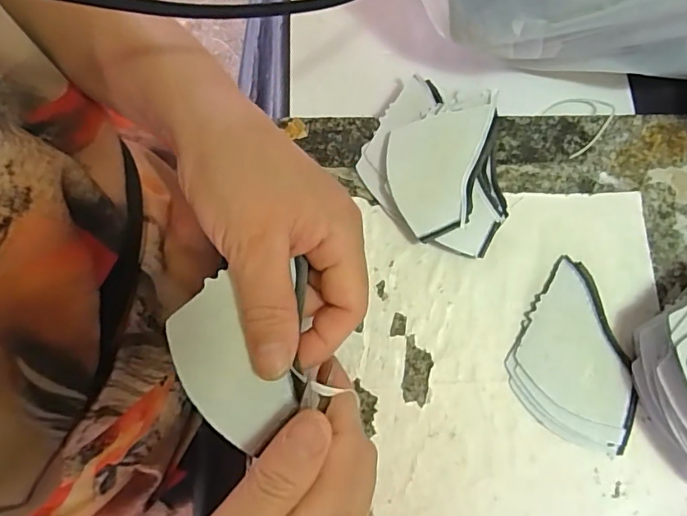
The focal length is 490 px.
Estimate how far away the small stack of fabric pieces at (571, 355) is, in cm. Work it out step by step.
Endpoints: (546, 280), (621, 454)
Physical size ≈ 11.4 cm
Size in the image = √((621 - 546)² + (454 - 280)²) = 189 px
Depth = focal length × physical size / size in the image = 490 × 11.4 / 189 = 29.6 cm
